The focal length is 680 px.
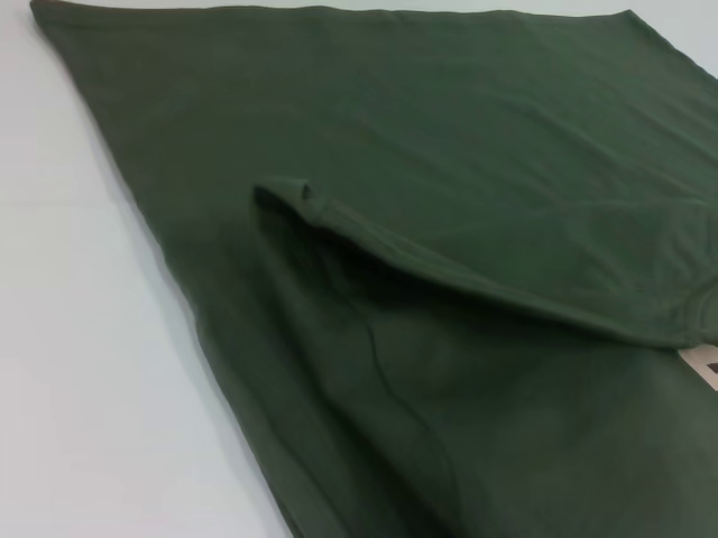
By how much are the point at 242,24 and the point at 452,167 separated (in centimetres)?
17.3

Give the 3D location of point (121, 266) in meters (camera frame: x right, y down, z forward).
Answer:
(-0.091, -0.002, 0.271)

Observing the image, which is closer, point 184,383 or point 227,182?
point 184,383

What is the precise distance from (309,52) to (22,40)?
0.529 ft

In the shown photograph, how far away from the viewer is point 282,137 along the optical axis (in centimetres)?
35.3

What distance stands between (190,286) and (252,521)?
98 millimetres

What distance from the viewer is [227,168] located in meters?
0.33

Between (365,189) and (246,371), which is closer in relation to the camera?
(246,371)

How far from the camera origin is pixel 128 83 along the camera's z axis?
0.36 m

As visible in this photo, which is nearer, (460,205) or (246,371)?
(246,371)

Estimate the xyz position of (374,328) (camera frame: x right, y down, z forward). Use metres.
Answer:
(0.009, 0.022, 0.262)

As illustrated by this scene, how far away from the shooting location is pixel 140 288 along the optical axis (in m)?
0.27

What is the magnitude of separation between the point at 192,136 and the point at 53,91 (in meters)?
0.07

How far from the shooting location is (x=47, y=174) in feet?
0.98

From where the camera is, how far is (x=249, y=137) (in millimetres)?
346

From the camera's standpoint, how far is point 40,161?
305 millimetres

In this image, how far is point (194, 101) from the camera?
35.8 centimetres

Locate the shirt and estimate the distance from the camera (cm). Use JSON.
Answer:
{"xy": [471, 168], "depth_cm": 37.3}
